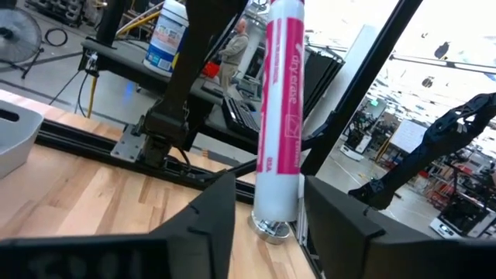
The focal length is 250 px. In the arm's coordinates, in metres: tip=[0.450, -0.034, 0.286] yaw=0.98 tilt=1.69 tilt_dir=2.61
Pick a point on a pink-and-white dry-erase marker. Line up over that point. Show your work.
Pink-and-white dry-erase marker: pixel (280, 116)
Going straight down, the gripper lands at: (273, 185)
Offset right in the image ~ -0.010 m (measured in the arm's xy plane; from this camera angle, the point appears right of the landing spot)
Offset up in the image ~ 0.006 m
Image right, in the arm's axes = (cos(yaw), sin(yaw)) = (cos(0.98), sin(0.98)) = (0.557, 0.830)
Image up, in the arm's axes = (-sin(yaw), cos(yaw)) = (-0.830, 0.557)
Move = offset right * image right + offset up * image up = -0.010 * (0.557, 0.830) + 0.006 * (-0.830, 0.557) = (-0.011, -0.005) m
New position = tip + move = (0.450, -0.034) + (-0.011, -0.005) = (0.439, -0.039) m
Distance to move = sqrt((-0.011)**2 + (-0.005)**2) = 0.012 m
Already lined up (within 0.02 m)? 0.012 < 0.02, so yes
